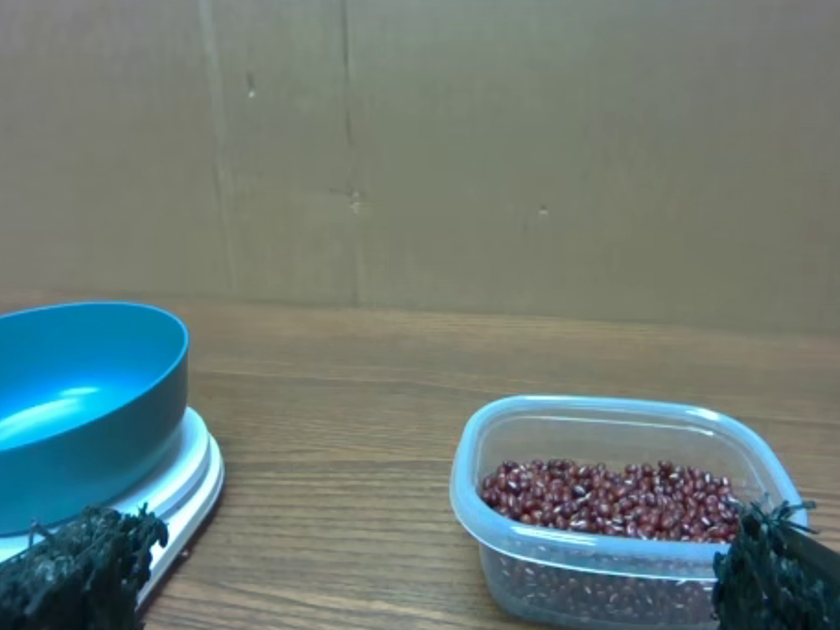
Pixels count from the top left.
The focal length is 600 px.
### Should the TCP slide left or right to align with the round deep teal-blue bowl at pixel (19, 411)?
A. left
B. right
A. left

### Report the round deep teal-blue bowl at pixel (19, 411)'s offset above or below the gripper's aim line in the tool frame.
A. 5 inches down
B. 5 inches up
A. 5 inches down

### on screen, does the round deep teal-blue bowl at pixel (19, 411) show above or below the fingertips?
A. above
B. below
A. above

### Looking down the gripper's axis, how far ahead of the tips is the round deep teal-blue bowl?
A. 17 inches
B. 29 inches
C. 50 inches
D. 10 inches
D. 10 inches

